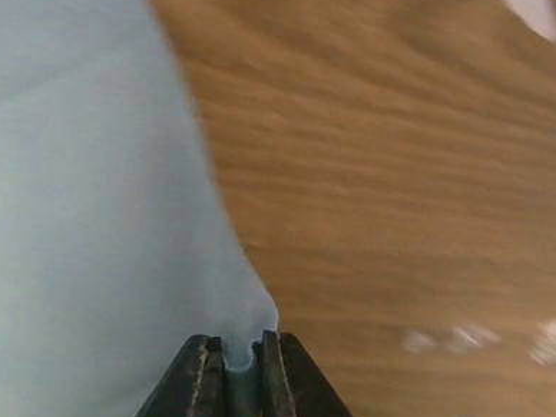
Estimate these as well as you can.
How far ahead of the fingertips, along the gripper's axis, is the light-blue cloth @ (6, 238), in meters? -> About 0.008 m along the axis.
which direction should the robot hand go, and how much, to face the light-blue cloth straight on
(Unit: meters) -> Shift it 0.039 m left and 0.021 m up.
